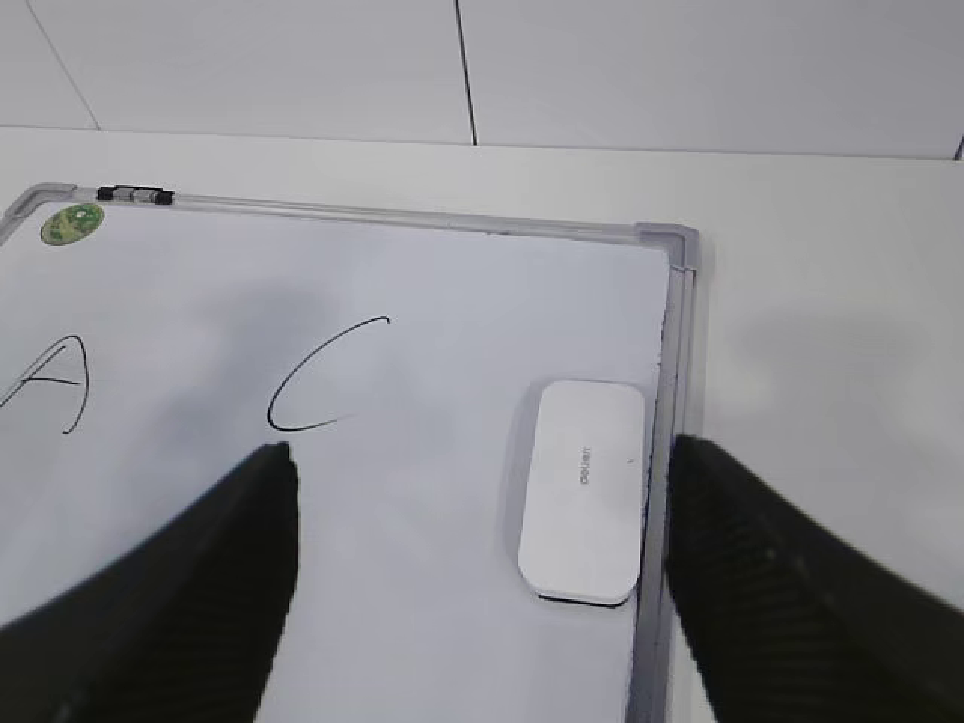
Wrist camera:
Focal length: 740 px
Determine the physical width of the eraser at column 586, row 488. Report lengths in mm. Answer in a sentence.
The eraser at column 586, row 488 is roughly 65 millimeters across.
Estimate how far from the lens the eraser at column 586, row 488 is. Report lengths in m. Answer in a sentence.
The eraser at column 586, row 488 lies at roughly 0.414 meters from the camera.
